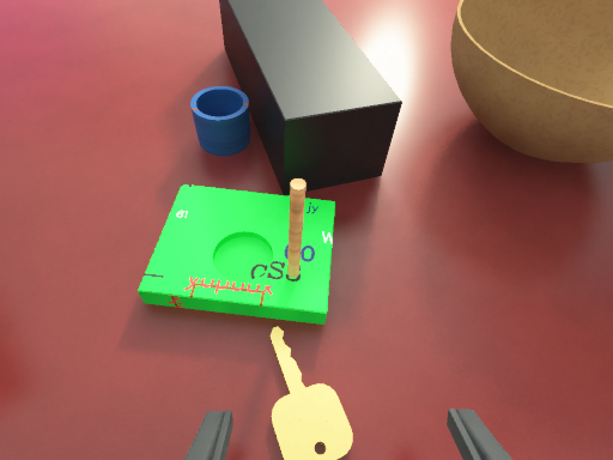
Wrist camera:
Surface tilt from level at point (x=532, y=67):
45°
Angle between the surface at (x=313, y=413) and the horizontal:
0°
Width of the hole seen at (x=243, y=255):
1.0 inches
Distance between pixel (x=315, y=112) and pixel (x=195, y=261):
3.3 inches
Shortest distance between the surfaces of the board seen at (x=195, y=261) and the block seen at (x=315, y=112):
0.3 inches
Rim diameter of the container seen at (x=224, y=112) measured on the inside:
1.0 inches
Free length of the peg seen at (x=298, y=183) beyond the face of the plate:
2.1 inches
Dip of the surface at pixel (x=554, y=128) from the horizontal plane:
72°
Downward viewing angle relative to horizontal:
52°
